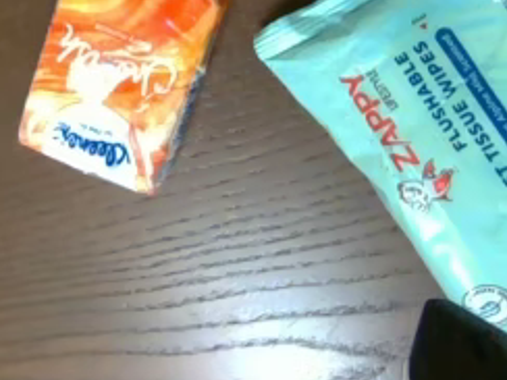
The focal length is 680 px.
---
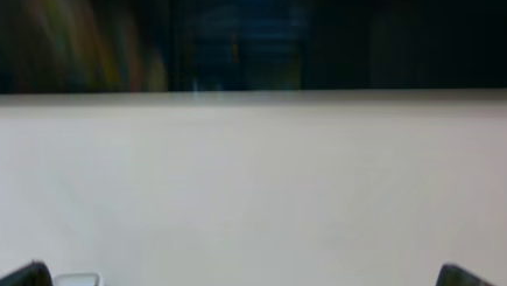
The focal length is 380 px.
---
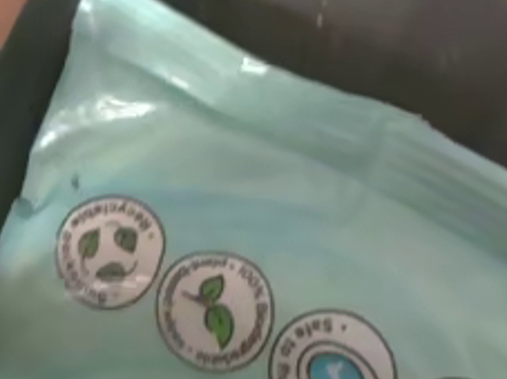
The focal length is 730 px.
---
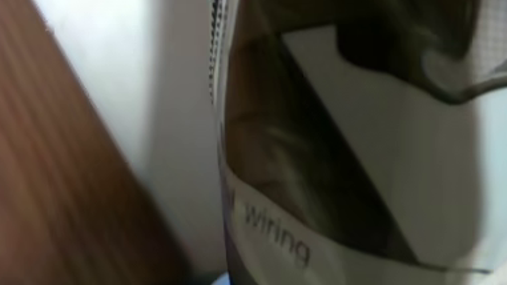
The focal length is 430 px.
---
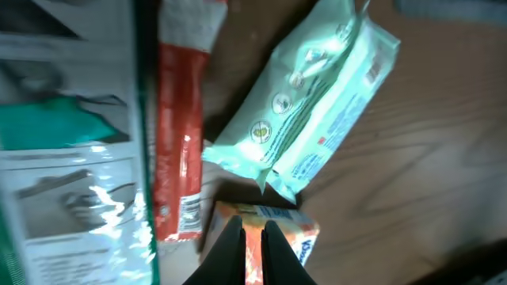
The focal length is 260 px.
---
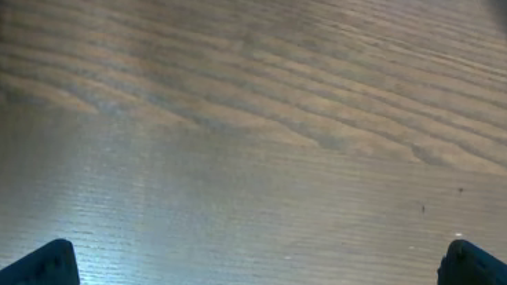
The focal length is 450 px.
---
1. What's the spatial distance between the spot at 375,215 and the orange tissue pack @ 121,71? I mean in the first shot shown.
~99 mm.
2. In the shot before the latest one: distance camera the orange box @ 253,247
~163 mm.
